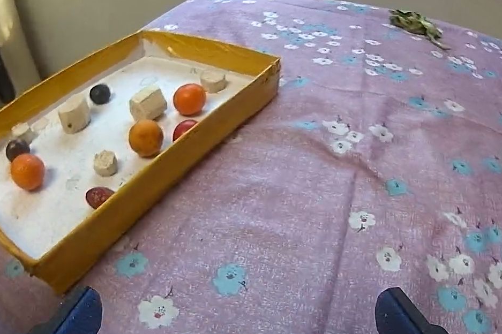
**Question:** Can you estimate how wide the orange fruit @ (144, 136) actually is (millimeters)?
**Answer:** About 31 mm

